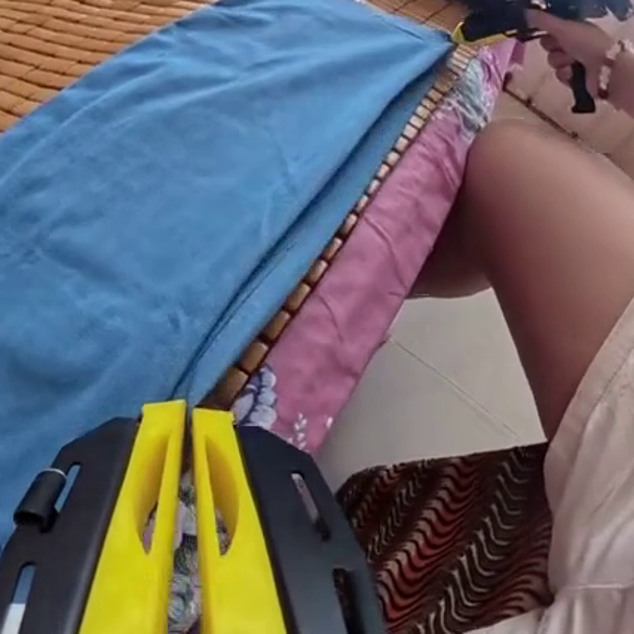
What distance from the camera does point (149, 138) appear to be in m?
0.287

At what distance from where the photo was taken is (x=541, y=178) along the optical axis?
0.338 meters

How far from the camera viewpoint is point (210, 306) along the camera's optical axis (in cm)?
23.3

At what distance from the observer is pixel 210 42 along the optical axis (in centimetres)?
37.3

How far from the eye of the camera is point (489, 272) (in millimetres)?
410

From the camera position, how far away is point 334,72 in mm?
384

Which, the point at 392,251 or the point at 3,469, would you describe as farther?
the point at 392,251

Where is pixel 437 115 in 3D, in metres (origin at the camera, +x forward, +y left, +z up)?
(0.408, -0.129, 0.203)

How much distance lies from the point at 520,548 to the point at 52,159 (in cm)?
44.9

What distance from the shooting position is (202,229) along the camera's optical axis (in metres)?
0.259

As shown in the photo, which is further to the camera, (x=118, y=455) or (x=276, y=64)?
(x=276, y=64)

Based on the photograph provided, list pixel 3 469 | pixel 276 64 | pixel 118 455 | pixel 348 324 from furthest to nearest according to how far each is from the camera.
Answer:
pixel 276 64
pixel 348 324
pixel 3 469
pixel 118 455

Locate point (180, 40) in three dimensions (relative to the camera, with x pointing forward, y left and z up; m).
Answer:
(0.368, 0.115, 0.285)

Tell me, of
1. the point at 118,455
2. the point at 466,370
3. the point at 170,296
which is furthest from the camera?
the point at 466,370

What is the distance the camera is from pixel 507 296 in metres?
0.371

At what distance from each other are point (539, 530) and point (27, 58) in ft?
2.055

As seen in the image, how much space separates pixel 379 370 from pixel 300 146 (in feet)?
2.009

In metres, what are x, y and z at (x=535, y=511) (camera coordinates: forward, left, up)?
(0.288, -0.178, -0.137)

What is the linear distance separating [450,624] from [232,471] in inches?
11.56

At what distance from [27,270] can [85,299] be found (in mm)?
46

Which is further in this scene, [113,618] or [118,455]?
[118,455]

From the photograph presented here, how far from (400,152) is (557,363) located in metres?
0.205

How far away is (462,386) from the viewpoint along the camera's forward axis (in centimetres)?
90.7
